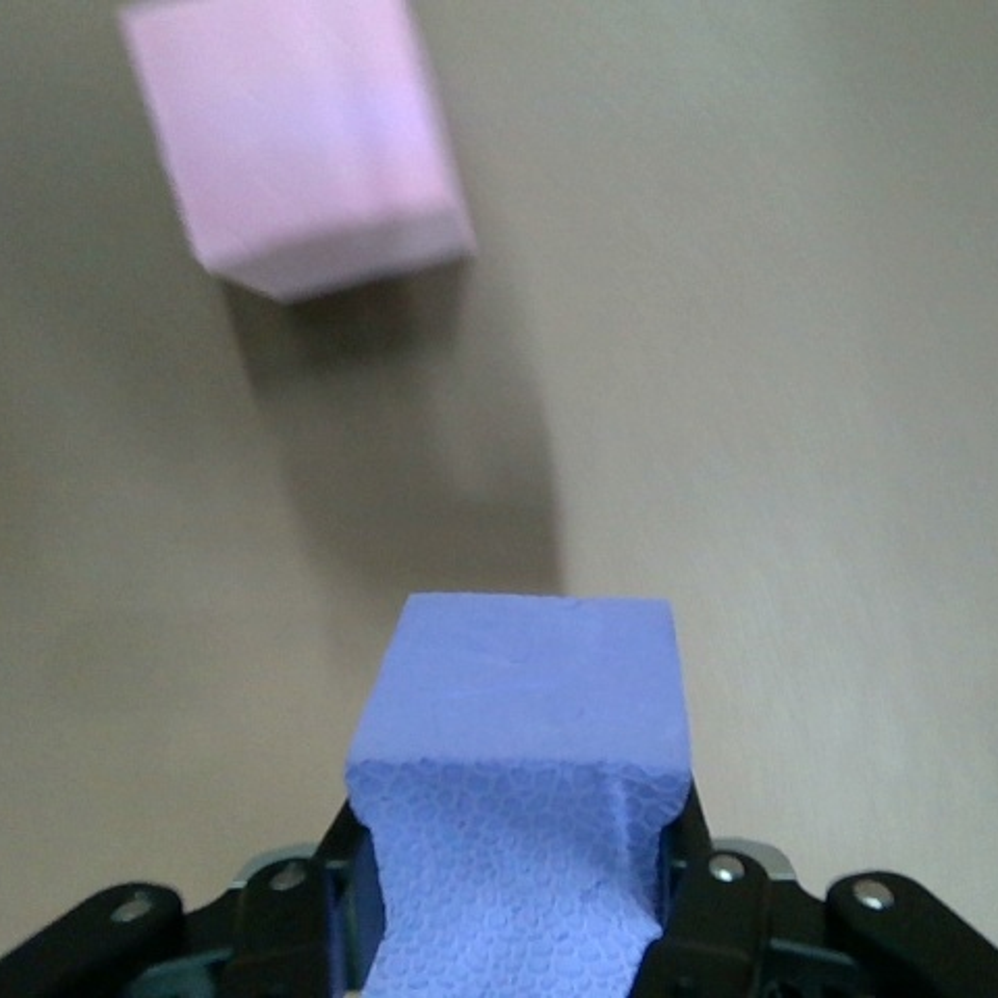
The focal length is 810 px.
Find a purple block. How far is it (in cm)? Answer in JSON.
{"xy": [518, 774], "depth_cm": 12.6}
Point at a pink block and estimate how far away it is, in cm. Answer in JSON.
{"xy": [306, 154], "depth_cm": 18.3}
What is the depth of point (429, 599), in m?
0.170
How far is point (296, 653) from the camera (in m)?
0.260
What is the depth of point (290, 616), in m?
0.258
